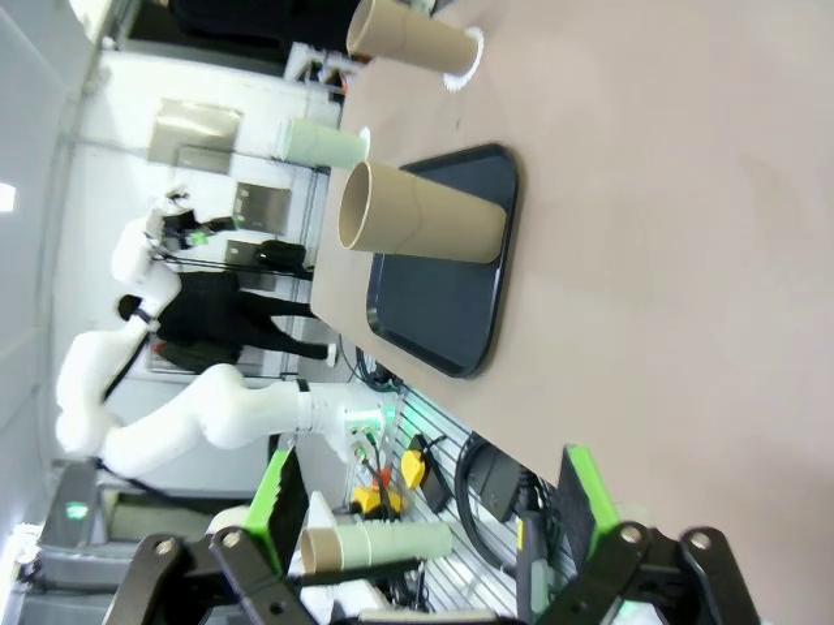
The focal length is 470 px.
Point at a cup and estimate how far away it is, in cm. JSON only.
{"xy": [395, 211], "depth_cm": 40.2}
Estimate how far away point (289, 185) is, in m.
4.06
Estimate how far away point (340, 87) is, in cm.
320.1
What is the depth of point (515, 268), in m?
0.46
